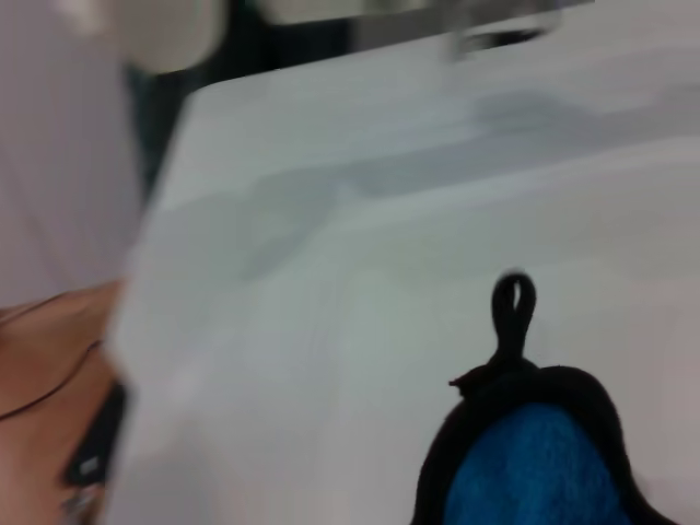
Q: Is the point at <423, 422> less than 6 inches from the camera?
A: no
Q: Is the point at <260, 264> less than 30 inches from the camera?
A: yes
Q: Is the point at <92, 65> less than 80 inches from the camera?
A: yes
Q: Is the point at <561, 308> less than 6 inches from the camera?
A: no
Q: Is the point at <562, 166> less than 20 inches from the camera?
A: yes
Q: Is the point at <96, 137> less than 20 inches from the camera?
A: no
